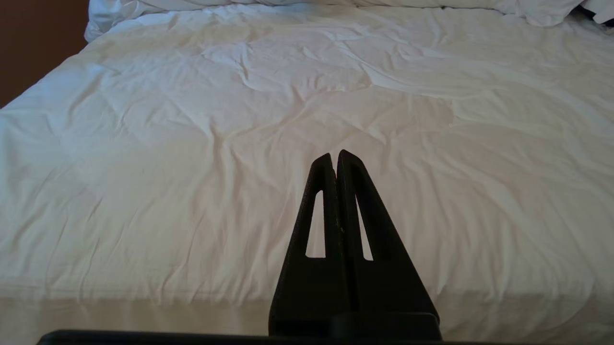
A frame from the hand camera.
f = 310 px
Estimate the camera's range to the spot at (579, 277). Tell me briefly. The spot at (579, 277) sits 14.2 in from the camera.
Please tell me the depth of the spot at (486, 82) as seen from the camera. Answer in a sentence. From the look of it, the spot at (486, 82) is 26.7 in from the camera.
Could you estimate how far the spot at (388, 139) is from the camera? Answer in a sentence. The spot at (388, 139) has a depth from the camera of 21.2 in.
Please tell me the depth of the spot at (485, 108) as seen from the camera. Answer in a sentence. From the viewpoint of this photo, the spot at (485, 108) is 23.9 in away.
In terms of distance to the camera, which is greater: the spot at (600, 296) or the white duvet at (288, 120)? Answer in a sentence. Between the spot at (600, 296) and the white duvet at (288, 120), the one lying at greater depth is the white duvet at (288, 120).
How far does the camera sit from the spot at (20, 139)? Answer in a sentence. The distance from the camera to the spot at (20, 139) is 22.0 in.
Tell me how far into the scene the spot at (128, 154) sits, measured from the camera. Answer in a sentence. In camera coordinates, the spot at (128, 154) has a depth of 20.5 in.
